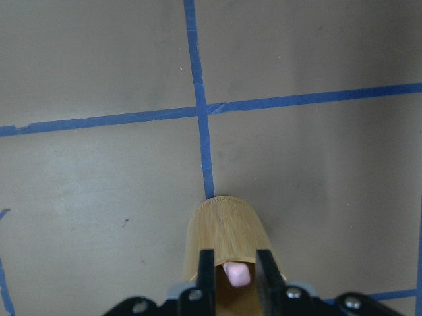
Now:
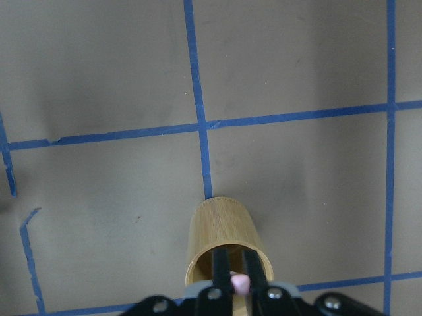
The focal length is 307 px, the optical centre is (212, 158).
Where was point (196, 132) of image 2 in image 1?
[195, 118]
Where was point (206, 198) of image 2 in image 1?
[206, 198]
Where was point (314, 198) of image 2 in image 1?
[337, 197]
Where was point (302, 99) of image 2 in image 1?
[324, 76]
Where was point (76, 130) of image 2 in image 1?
[49, 114]
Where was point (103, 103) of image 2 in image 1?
[81, 81]
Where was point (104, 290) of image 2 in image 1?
[87, 305]
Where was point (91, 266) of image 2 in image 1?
[70, 277]
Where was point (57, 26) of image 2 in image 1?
out of view
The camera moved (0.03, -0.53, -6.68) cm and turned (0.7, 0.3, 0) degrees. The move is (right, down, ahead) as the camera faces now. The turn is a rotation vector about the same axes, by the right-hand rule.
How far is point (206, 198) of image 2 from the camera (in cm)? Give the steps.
Same point in image 1: (206, 198)
Lens distortion: small
With the camera's turn undone = (206, 198) rotated by (-0.7, -0.3, 0) degrees = (204, 202)
Disparity in y = 202 - 198 = 4 px, too small to triangulate
Depth ≈ 39.8 cm
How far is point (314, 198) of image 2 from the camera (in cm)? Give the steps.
Same point in image 1: (337, 197)
Lens distortion: small
With the camera's turn undone = (337, 197) rotated by (-0.7, -0.3, 0) degrees = (335, 201)
Disparity in x = 335 - 314 = 21 px
Pixels from centre = 335 - 212 = 123 px
Depth = (focal length · move right - pixels from centre · move ahead) / disparity = (307 · 0.03 - 123 · (-6.68)) / 21 = (9.21 - (-821.64)) / 21 = 830.85 / 21 = 39.6 cm
